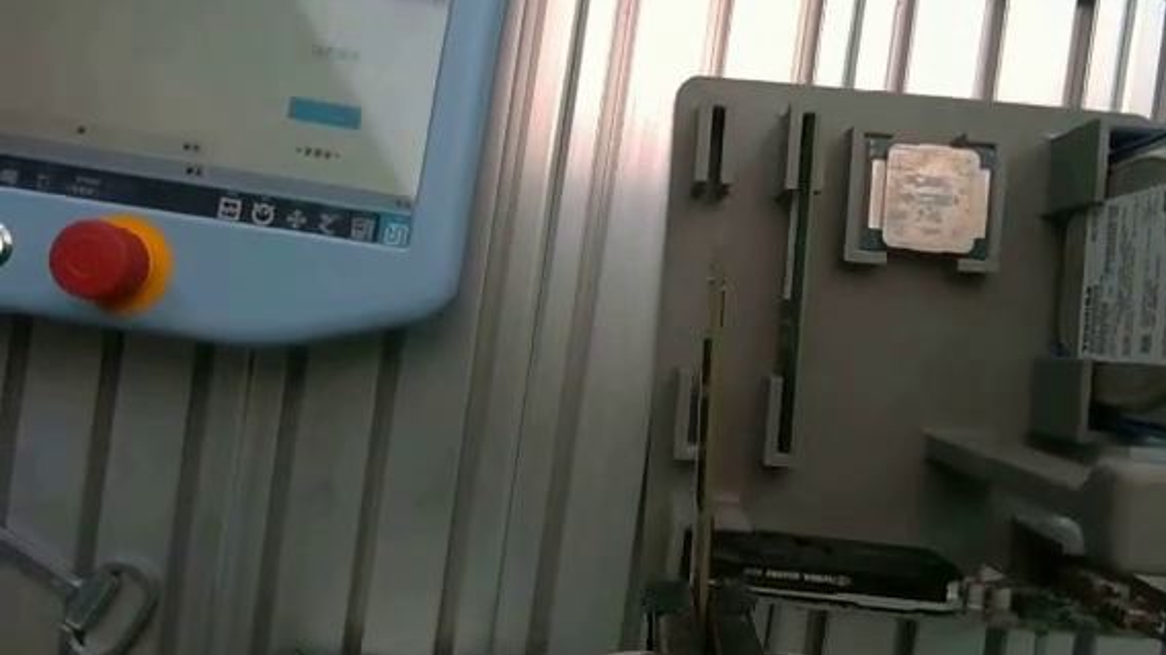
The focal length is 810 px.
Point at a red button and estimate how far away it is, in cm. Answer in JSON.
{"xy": [97, 259], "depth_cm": 28.2}
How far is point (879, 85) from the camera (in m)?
0.350
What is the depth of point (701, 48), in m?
0.348
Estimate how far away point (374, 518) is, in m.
0.344
